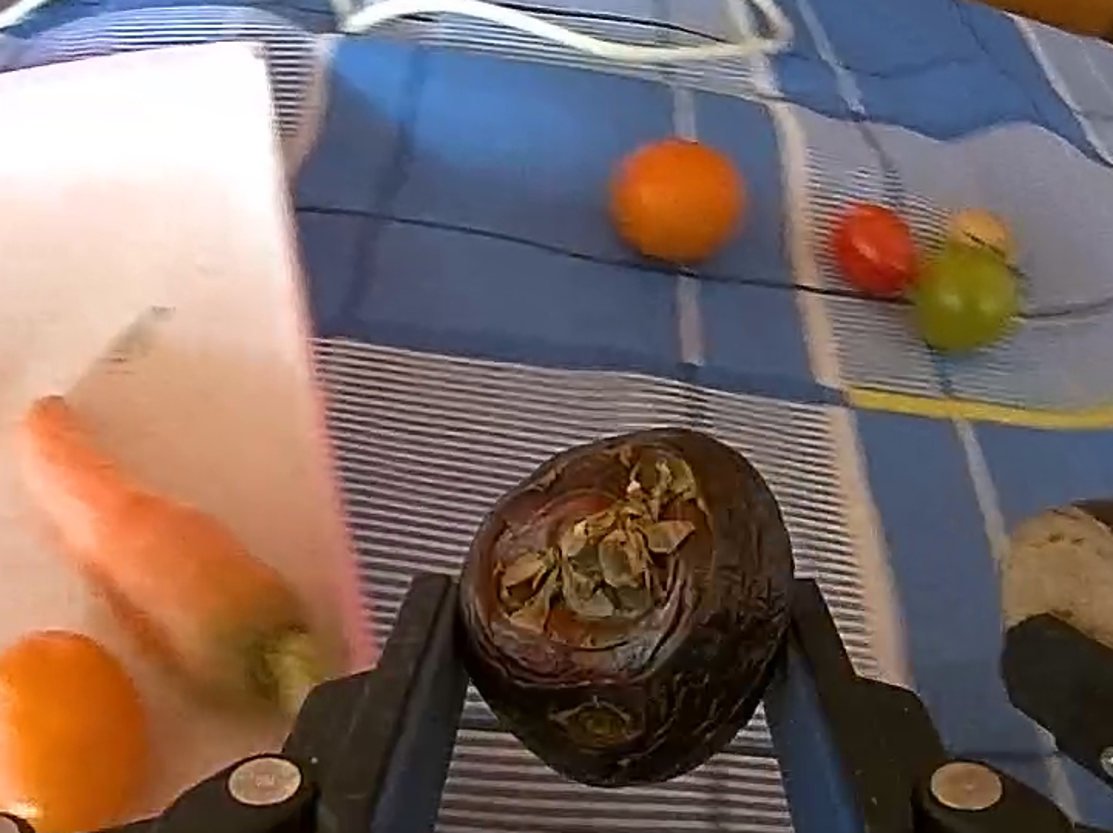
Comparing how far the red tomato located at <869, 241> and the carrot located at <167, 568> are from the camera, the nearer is the carrot.
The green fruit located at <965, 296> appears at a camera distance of 26.3 centimetres.
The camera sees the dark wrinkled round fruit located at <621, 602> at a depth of 10.0 centimetres.
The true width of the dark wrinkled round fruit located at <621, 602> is 4.1 centimetres.
